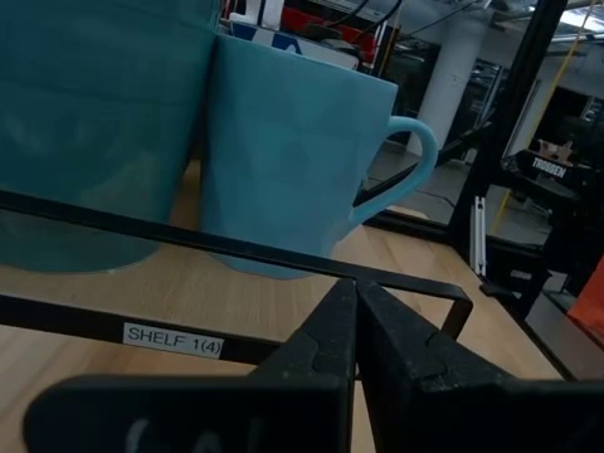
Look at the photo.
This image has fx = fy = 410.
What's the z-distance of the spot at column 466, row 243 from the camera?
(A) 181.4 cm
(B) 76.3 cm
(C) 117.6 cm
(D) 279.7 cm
(B) 76.3 cm

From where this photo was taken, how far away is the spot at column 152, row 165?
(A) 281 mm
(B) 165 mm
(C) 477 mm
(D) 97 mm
(B) 165 mm

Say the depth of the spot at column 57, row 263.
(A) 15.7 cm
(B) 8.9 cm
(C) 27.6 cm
(A) 15.7 cm

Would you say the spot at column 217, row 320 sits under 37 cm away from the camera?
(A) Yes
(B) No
(A) Yes

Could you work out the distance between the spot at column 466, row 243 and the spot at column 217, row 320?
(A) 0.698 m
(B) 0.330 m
(A) 0.698 m

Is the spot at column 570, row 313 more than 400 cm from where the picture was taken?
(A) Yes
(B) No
(B) No

